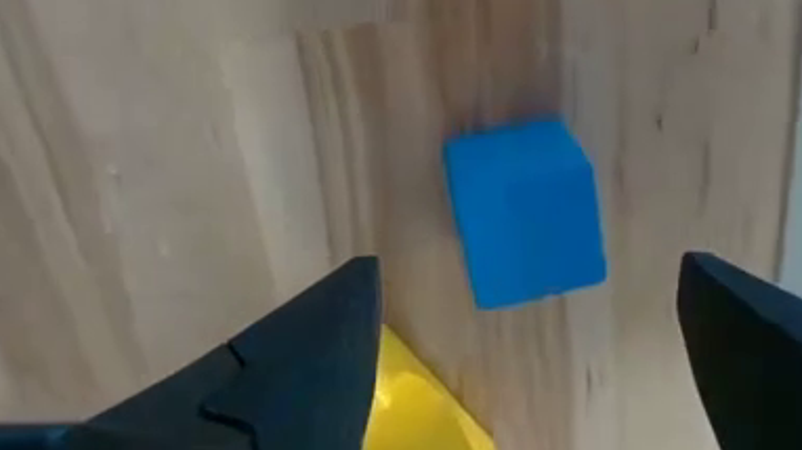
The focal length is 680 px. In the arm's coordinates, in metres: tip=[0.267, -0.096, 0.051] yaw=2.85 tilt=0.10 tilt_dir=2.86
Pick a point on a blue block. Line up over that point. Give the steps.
Blue block: pixel (517, 167)
Spot straight below the gripper: (505, 201)
Offset right in the picture ~ 0.004 m
Offset up in the picture ~ 0.004 m
Picture right, in the arm's axes = (cos(yaw), sin(yaw)) = (cos(2.85), sin(2.85)) = (-0.958, 0.287)
Picture up, in the arm's axes = (-sin(yaw), cos(yaw)) = (-0.287, -0.958)
Move = offset right * picture right + offset up * picture up = 0.004 * (-0.958, 0.287) + 0.004 * (-0.287, -0.958) = (-0.005, -0.003) m
Target = tip + move = (0.267, -0.096) + (-0.005, -0.003) = (0.262, -0.099) m
Distance to move = sqrt((-0.005)**2 + (-0.003)**2) = 0.006 m
Lined up already (within 0.02 m)? 0.006 < 0.02, so yes
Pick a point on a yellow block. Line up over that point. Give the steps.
Yellow block: pixel (429, 448)
Spot straight below the gripper: (505, 201)
Offset right in the picture ~ -0.016 m
Offset up in the picture ~ -0.075 m
Picture right, in the arm's axes = (cos(yaw), sin(yaw)) = (cos(2.85), sin(2.85)) = (-0.958, 0.287)
Picture up, in the arm's axes = (-sin(yaw), cos(yaw)) = (-0.287, -0.958)
Move = offset right * picture right + offset up * picture up = -0.016 * (-0.958, 0.287) + (-0.075) * (-0.287, -0.958) = (0.037, 0.067) m
Target = tip + move = (0.267, -0.096) + (0.037, 0.067) = (0.304, -0.029) m
Distance to move = sqrt(0.037**2 + 0.067**2) = 0.077 m
Lined up already (within 0.02 m)? 0.077 >= 0.02, so no
